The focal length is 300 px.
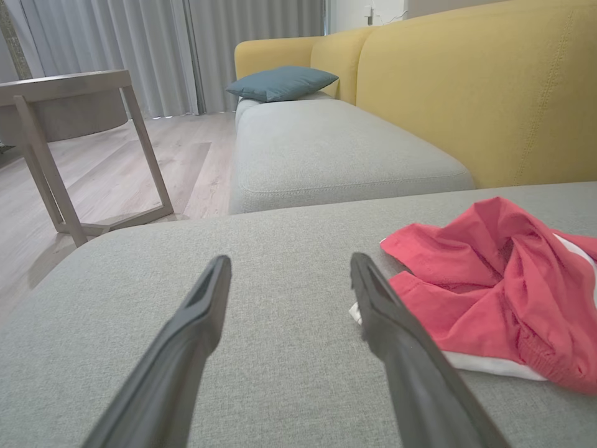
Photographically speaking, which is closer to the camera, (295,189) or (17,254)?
(295,189)

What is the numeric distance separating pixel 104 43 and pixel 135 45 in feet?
1.043

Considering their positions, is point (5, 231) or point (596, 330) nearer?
point (596, 330)

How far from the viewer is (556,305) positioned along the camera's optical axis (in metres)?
0.206

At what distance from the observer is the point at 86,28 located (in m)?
3.017

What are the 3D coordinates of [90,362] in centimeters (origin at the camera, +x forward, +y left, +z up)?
(23.9, 17.4, -11.6)

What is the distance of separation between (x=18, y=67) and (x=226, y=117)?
1842mm

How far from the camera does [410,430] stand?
61 mm

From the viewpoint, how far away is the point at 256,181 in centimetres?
67.3

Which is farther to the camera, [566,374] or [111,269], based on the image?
[111,269]

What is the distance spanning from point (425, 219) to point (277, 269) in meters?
0.214

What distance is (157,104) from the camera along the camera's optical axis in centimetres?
343.7

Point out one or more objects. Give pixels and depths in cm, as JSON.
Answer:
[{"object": "wooden side table", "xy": [52, 106], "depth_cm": 76.9}, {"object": "blue pillow", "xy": [282, 83], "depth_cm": 162.0}]

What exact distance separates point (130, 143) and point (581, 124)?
107.43 inches

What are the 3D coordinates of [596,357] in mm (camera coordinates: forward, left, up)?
(193, -197, -88)

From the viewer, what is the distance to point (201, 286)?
0.088 meters

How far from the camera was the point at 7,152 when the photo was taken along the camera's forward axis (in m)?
2.417

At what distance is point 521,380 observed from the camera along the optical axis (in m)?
0.211
